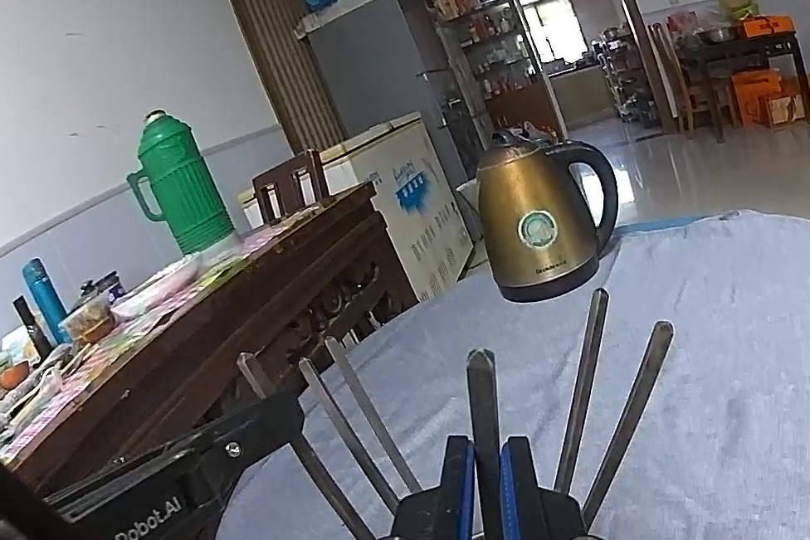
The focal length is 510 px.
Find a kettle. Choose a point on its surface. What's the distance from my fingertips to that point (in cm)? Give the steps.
Where the fingertips would meet: at (483, 456), depth ≈ 12.9 cm
Kettle: at (543, 239), depth ≈ 66.5 cm
Ahead = object depth - fingertip depth = 66.5 - 12.9 = 53.6 cm
Right of the fingertips ≈ 8.4 cm
Down from the fingertips ≈ -13.8 cm
Distance = sqrt(ahead^2 + right^2 + down^2) = sqrt(53.6^2 + 8.4^2 + (-13.8)^2) = 56.0 cm
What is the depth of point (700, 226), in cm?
72.2
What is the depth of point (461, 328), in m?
0.712
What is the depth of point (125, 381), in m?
0.449
